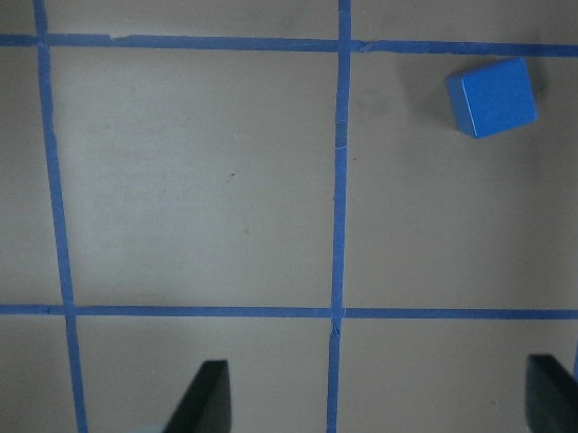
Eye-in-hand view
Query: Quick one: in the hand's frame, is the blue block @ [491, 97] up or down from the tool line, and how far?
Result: Shift 10.5 cm up.
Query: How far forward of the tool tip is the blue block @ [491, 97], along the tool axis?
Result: About 21.8 cm.
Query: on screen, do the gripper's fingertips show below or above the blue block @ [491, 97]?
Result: In the 2D image, the gripper's fingertips are below the blue block @ [491, 97].
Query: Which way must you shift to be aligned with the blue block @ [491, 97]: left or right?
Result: Right, that's it.
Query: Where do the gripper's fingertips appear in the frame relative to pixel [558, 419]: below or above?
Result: In the frame, the gripper's fingertips are above pixel [558, 419].
